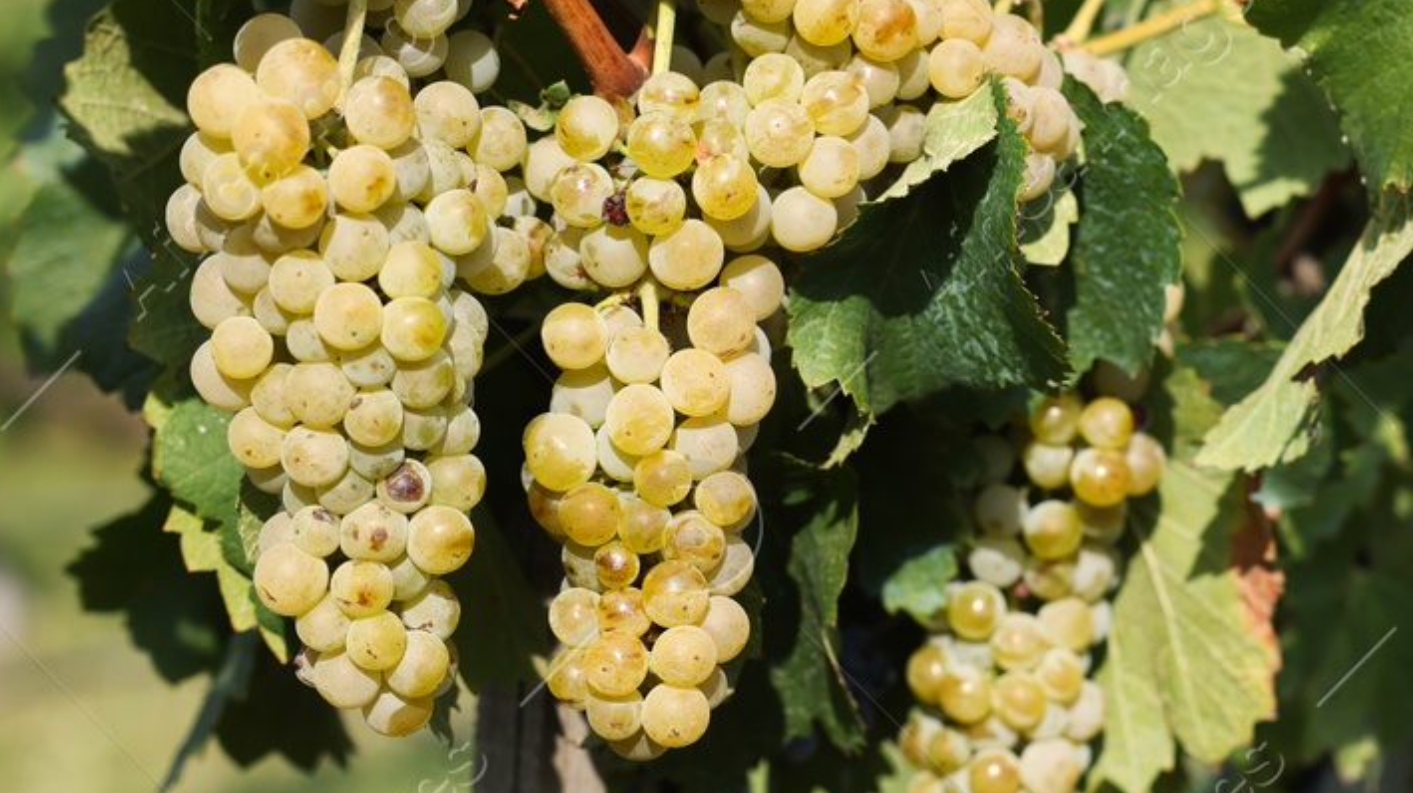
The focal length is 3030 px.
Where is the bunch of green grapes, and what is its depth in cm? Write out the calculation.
Location: (345, 345)
Endpoints: (289, 20), (385, 734)
Size in the image = √((385 - 289)² + (734 - 20)²) = 720 px
Actual size ≈ 14.0 cm
Distance from the camera = focal length · actual size / size in the image = 3030 · 14.0 / 720 = 58.9 cm
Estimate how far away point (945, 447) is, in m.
0.73
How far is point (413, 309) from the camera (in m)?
0.59
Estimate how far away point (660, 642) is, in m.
0.61
